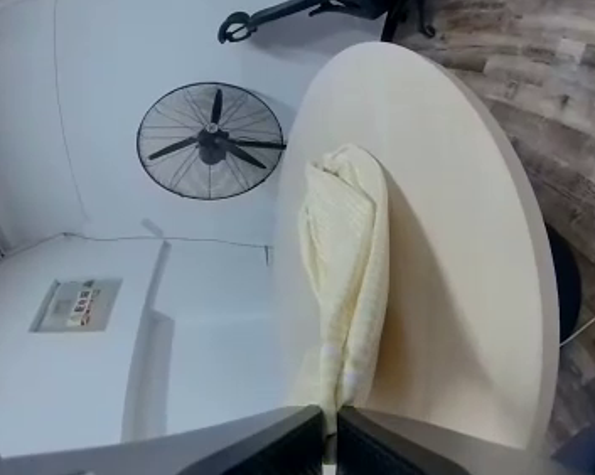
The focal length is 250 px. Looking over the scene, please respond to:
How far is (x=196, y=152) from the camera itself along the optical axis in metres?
1.370

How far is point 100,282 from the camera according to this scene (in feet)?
4.884

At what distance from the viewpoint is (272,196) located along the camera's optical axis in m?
1.955

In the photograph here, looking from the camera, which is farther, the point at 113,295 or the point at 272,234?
the point at 272,234

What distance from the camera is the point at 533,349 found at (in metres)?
0.090

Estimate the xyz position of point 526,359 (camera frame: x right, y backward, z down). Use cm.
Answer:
(12.3, -9.3, 6.2)

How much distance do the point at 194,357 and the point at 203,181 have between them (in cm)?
95.8

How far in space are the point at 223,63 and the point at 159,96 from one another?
437 mm

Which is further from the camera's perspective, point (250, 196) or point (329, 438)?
point (250, 196)

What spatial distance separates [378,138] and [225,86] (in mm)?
1516

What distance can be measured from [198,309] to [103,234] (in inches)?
43.11

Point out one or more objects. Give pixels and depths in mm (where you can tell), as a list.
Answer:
- pants [343, 251]
- standing fan [209, 140]: 1348 mm
- table [469, 233]: 143 mm

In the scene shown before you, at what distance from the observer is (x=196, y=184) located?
126.9 cm

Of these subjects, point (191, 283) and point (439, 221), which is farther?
point (191, 283)

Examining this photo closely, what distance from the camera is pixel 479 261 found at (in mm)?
134

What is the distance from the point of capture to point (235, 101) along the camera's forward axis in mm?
1448

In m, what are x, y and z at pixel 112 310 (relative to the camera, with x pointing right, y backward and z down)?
(-1.111, -1.324, 0.388)

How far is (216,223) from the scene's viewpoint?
6.517 ft
